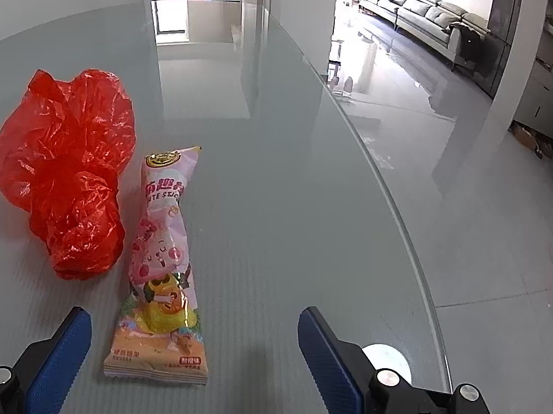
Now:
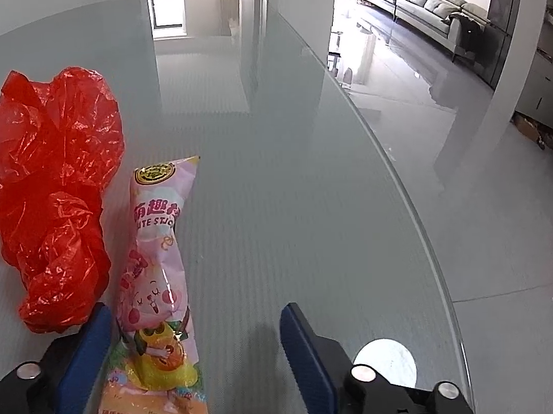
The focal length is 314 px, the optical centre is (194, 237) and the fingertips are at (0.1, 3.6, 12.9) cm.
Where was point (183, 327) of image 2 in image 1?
[185, 278]
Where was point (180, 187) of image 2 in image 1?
[184, 170]
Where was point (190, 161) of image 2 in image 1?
[193, 150]
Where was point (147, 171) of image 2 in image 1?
[156, 157]
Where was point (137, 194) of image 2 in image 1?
[148, 175]
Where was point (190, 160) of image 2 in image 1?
[193, 149]
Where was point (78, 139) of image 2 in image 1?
[98, 131]
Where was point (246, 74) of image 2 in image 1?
[247, 80]
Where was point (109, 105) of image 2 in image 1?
[125, 103]
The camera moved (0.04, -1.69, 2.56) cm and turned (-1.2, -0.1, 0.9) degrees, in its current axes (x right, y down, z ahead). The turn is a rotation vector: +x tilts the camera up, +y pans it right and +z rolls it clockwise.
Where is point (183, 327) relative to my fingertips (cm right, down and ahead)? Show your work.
Match in image 1: (185, 278)
Lens distortion: small
Without the rotation = (185, 278) rotated by (1.2, 0.1, -0.9) degrees = (186, 271)
Disparity in y = 271 - 327 = -56 px
Pixels from centre = 271 - 237 = 34 px
Depth = (focal length * move down - pixels from centre * move ahead) / disparity = (314 * (-1.69) - 34 * 2.56) / (-56) = (-530.66 - 87.04) / (-56) = -617.7 / (-56) = 11.0 cm
Right of the camera = (x - centre x) * depth / focal length = (183 - 194) * 11.0 / 314 = -0.4 cm
Down from the camera = (y - centre y) * depth / focal length = (327 - 237) * 11.0 / 314 = 3.2 cm
Offset = (right, down, depth) - fingertips = (-0.4, 3.2, 11.0) - (0.1, 3.6, 12.9) = (-0.5, -0.4, -1.9) cm
Between the fingers? yes
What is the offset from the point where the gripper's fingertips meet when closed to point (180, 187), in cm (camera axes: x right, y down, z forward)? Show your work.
Match in image 1: (184, 170)
Lens distortion: small
Without the rotation = (184, 170) rotated by (1.2, 0.1, -0.9) degrees = (183, 163)
Disparity in y = 163 - 187 = -24 px
Pixels from centre = 163 - 237 = -74 px
Depth = (focal length * move down - pixels from centre * move ahead) / disparity = (314 * (-1.69) - (-74) * 2.56) / (-24) = (-530.66 - (-189.44)) / (-24) = -341.22 / (-24) = 14.2 cm
Right of the camera = (x - centre x) * depth / focal length = (180 - 194) * 14.2 / 314 = -0.6 cm
Down from the camera = (y - centre y) * depth / focal length = (187 - 237) * 14.2 / 314 = -2.3 cm
Offset = (right, down, depth) - fingertips = (-0.6, -2.3, 14.2) - (0.1, 3.6, 12.9) = (-0.7, -5.9, 1.3) cm
Between the fingers? no
